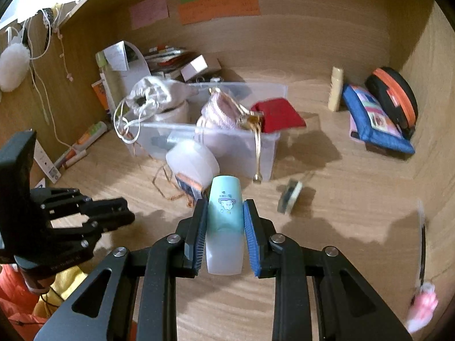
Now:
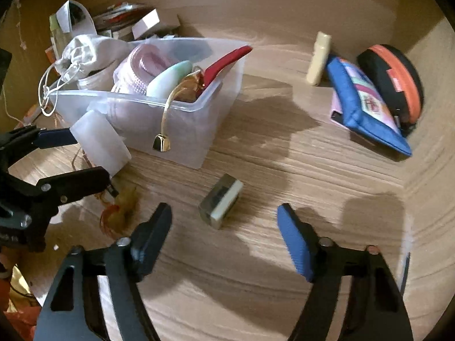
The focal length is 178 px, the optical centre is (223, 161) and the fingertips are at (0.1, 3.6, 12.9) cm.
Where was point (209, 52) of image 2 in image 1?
[249, 92]
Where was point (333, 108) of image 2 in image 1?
[351, 128]
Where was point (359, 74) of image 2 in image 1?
[367, 97]
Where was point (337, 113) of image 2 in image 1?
[354, 132]
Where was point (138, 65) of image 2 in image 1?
[220, 107]
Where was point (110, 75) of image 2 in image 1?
[183, 113]
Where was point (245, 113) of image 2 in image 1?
[289, 139]
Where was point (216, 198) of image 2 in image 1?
[288, 193]
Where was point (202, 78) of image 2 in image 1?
[263, 116]
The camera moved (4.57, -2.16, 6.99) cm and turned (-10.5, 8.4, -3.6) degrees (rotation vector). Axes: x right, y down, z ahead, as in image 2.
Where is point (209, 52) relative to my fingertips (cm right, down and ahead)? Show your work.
In image 1: (249, 92)
Lens distortion: too large to triangulate
Depth by eye ≈ 21.1 cm
Right of the camera ≈ -1.9 cm
Down from the camera ≈ -15.0 cm
From the fingertips = (right, down, depth) - fingertips = (-1.9, -15.0, 21.1) - (0.1, 3.6, 12.9) = (-2.0, -18.6, 8.2) cm
Would the fingertips close on that exact spot? no
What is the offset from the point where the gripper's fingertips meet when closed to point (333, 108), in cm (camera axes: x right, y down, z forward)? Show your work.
In image 1: (351, 128)
Lens distortion: too large to triangulate
Depth by eye ≈ 20.1 cm
Right of the camera ≈ 15.1 cm
Down from the camera ≈ -7.2 cm
From the fingertips = (right, down, depth) - fingertips = (15.1, -7.2, 20.1) - (0.1, 3.6, 12.9) = (15.0, -10.8, 7.2) cm
Would the fingertips close on that exact spot? no
